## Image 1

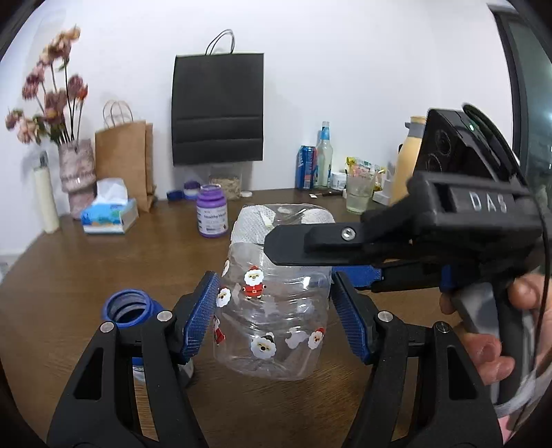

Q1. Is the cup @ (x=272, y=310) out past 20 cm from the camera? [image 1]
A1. No

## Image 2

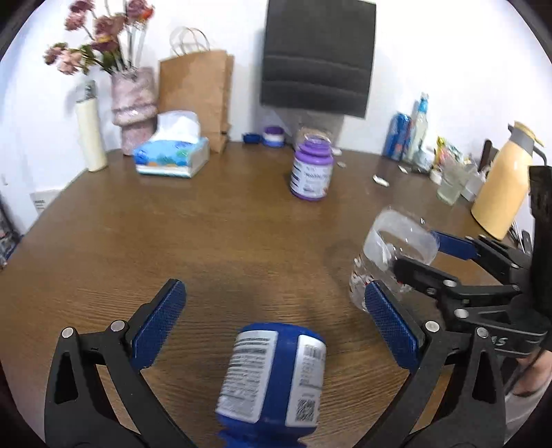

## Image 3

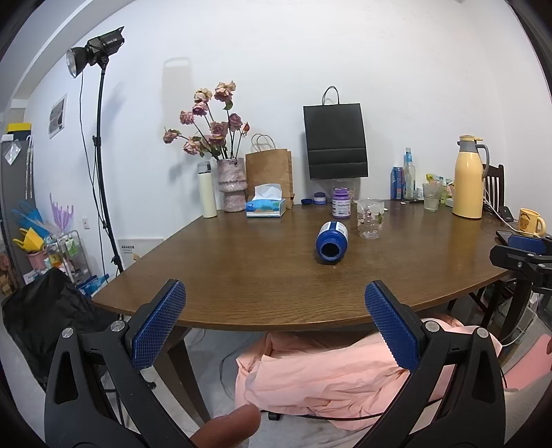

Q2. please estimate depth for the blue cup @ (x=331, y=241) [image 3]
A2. Roughly 38.0 cm

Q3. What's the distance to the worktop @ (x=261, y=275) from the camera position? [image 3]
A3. Roughly 38.0 cm

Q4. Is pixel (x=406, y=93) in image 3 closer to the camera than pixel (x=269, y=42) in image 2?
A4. No

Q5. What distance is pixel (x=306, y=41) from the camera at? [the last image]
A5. Roughly 79.3 cm

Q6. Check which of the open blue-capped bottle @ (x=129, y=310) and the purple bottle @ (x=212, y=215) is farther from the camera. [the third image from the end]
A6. The purple bottle

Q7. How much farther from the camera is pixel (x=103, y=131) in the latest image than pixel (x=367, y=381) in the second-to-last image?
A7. 84.4 cm

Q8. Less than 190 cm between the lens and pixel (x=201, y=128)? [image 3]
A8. Yes

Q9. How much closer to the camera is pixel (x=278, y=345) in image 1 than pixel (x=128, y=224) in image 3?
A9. 104.4 cm

